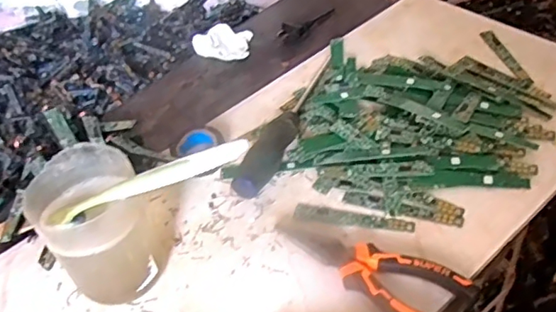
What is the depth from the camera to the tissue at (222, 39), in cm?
67.3
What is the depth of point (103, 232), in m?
0.376
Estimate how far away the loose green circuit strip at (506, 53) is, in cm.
59.0
